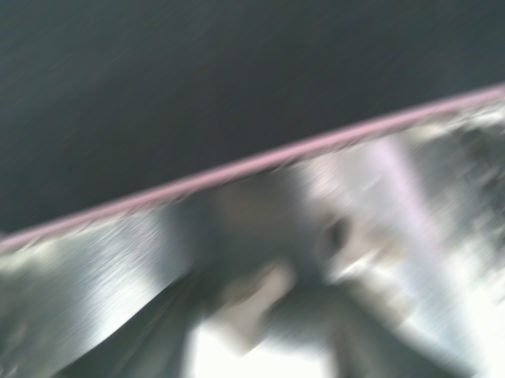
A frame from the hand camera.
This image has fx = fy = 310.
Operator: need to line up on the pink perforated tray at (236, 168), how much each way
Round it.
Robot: Left by 1 centimeter and up by 3 centimeters
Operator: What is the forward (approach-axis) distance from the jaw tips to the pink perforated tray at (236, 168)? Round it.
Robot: 2 centimeters
